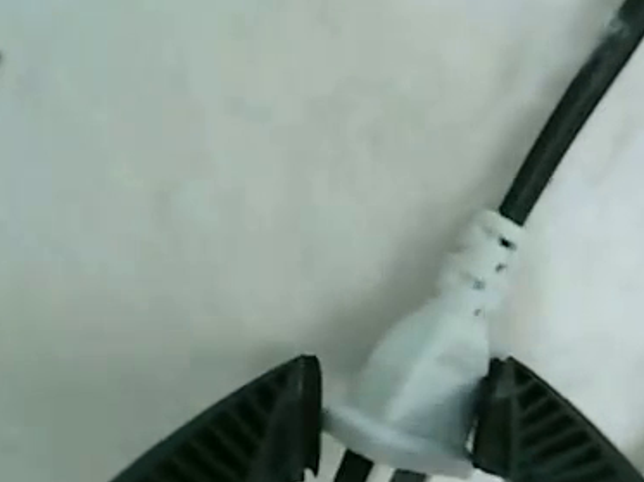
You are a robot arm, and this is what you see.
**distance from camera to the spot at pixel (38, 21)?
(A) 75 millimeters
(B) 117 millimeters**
B

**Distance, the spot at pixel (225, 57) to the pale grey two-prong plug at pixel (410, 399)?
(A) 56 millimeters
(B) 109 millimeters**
A

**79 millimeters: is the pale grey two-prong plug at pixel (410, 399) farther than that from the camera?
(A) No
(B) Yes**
B

